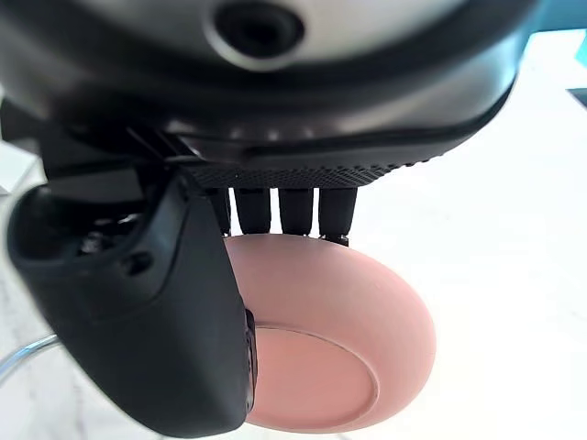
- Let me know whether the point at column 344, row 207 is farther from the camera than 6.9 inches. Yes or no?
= No.
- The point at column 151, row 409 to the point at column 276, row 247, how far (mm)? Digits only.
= 73
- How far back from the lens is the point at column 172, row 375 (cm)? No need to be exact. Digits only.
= 6
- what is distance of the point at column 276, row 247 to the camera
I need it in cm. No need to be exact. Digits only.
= 12
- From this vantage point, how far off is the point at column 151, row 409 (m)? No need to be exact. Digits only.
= 0.06
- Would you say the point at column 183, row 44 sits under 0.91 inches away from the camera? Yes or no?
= No.
